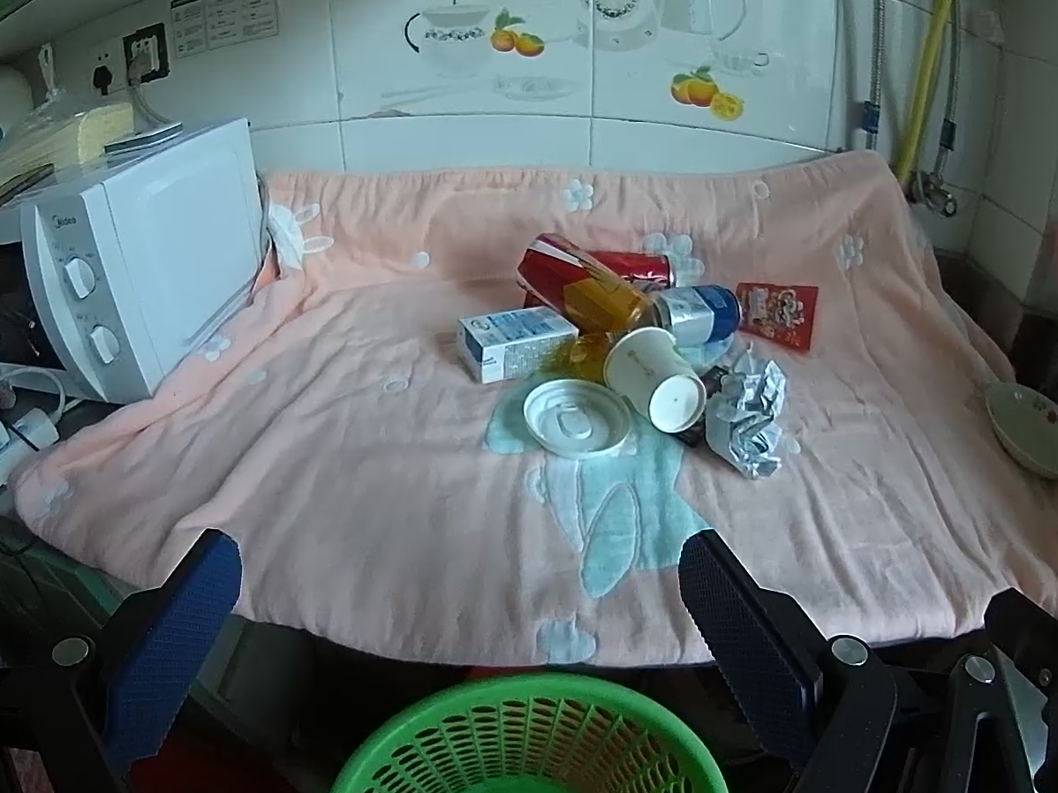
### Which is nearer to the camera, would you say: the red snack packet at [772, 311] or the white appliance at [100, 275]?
the white appliance

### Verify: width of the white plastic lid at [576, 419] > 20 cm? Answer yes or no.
no

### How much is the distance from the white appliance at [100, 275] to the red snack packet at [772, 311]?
about 69.6 cm

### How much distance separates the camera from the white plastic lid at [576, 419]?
about 47.2 cm

